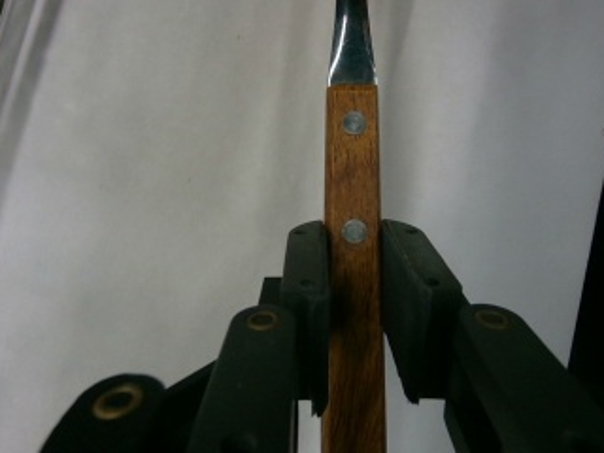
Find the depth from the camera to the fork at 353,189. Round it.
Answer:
0.09 m
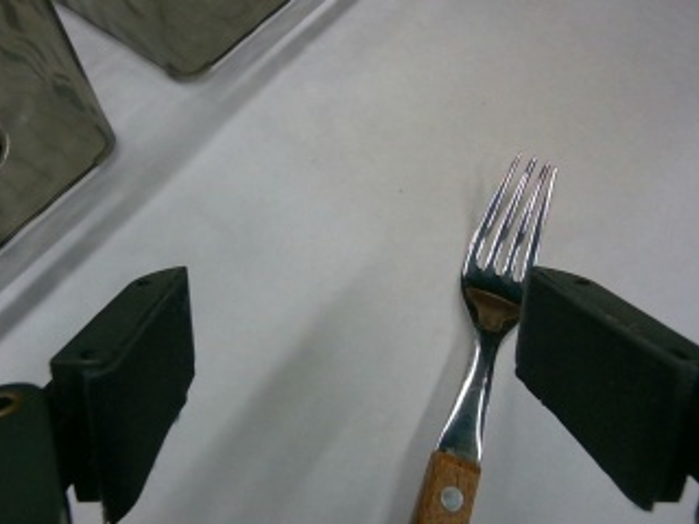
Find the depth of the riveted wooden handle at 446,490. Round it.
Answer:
0.13 m
